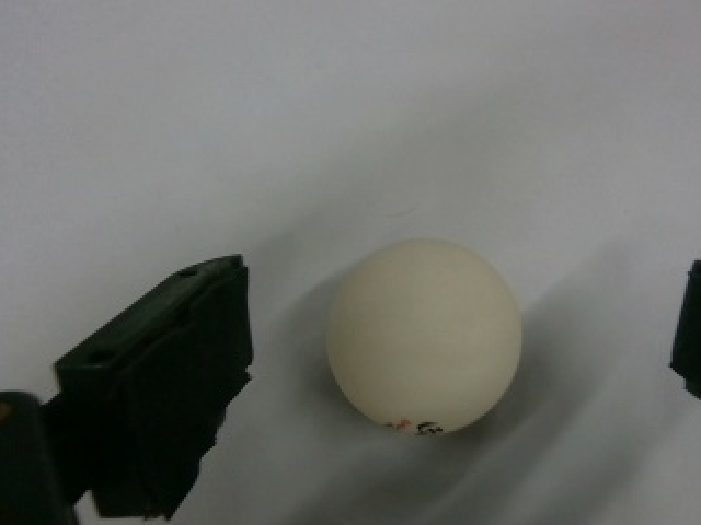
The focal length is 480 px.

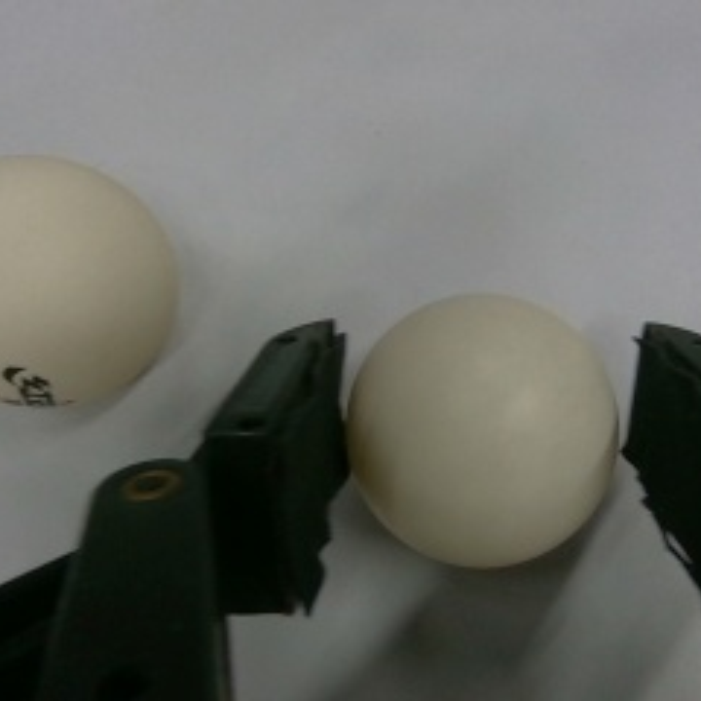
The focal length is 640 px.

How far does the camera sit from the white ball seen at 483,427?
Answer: That's 7.6 cm.
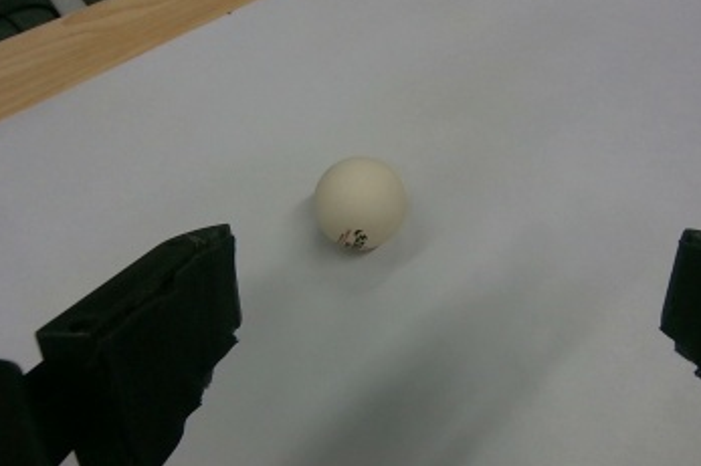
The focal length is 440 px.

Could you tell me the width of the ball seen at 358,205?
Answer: About 4.0 cm across.
